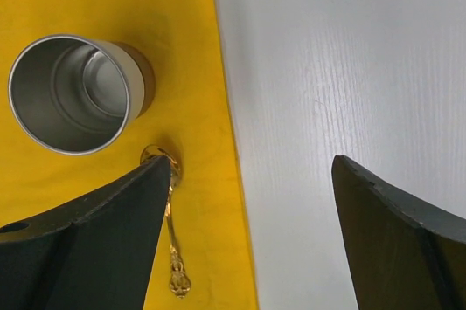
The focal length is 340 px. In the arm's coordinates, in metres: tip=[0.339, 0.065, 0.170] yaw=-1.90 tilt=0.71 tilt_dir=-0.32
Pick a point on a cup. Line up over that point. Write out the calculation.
Cup: pixel (79, 88)
Going straight down, the gripper lands at: (253, 108)
Error right in the image: about -0.144 m
Error up in the image: about 0.017 m
Image right, in the arm's axes = (cos(yaw), sin(yaw)) = (cos(-1.90), sin(-1.90)) = (-0.323, -0.946)
Image up, in the arm's axes = (-sin(yaw), cos(yaw)) = (0.946, -0.323)
Move = error right * image right + error up * image up = -0.144 * (-0.323, -0.946) + 0.017 * (0.946, -0.323) = (0.063, 0.131) m
Goal = tip + move = (0.339, 0.065) + (0.063, 0.131) = (0.402, 0.196) m
Distance to move = sqrt(0.063^2 + 0.131^2) = 0.145 m
Lined up already (within 0.02 m)? 0.145 >= 0.02, so no
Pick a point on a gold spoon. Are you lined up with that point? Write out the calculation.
Gold spoon: pixel (180, 283)
Going straight down, the gripper lands at: (253, 108)
Error right in the image: about -0.069 m
Error up in the image: about -0.175 m
Image right, in the arm's axes = (cos(yaw), sin(yaw)) = (cos(-1.90), sin(-1.90)) = (-0.323, -0.946)
Image up, in the arm's axes = (-sin(yaw), cos(yaw)) = (0.946, -0.323)
Move = error right * image right + error up * image up = -0.069 * (-0.323, -0.946) + (-0.175) * (0.946, -0.323) = (-0.143, 0.122) m
Goal = tip + move = (0.339, 0.065) + (-0.143, 0.122) = (0.196, 0.187) m
Distance to move = sqrt((-0.143)^2 + 0.122^2) = 0.188 m
Lined up (within 0.02 m)? 0.188 >= 0.02, so no
